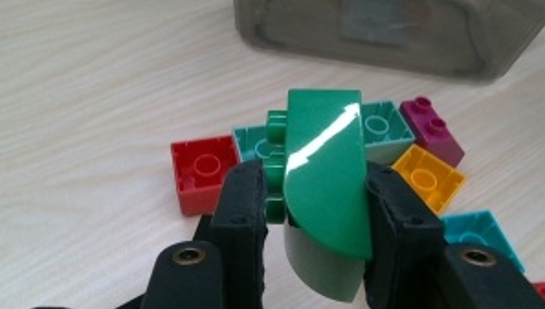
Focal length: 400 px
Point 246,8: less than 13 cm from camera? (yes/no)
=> No
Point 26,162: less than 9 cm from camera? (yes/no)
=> No
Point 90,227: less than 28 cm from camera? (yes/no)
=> Yes
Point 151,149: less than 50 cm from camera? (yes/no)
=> Yes
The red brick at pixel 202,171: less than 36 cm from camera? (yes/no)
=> Yes
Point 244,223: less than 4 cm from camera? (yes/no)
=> No
